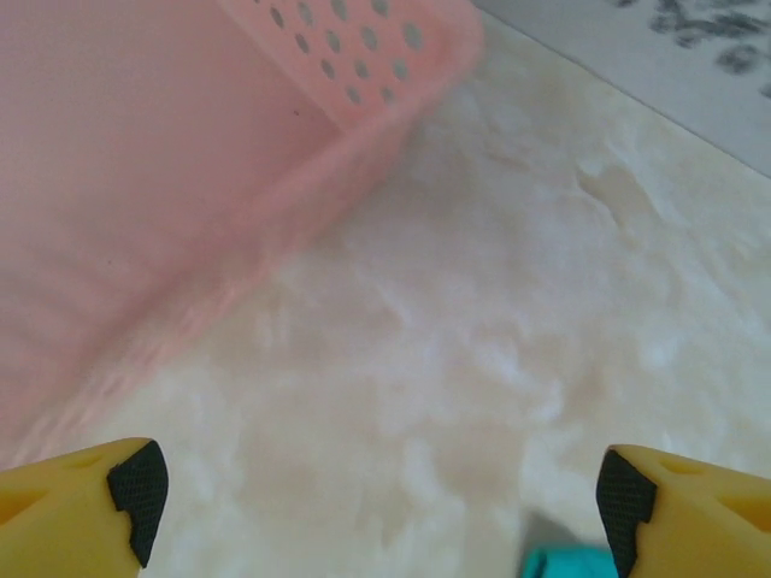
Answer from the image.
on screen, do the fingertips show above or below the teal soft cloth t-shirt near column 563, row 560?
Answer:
above
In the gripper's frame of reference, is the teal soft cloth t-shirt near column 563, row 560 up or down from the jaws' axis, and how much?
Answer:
0.103 m down
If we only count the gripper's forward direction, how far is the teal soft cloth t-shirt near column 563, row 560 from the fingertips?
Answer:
0.050 m
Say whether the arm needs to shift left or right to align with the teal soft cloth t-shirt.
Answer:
right
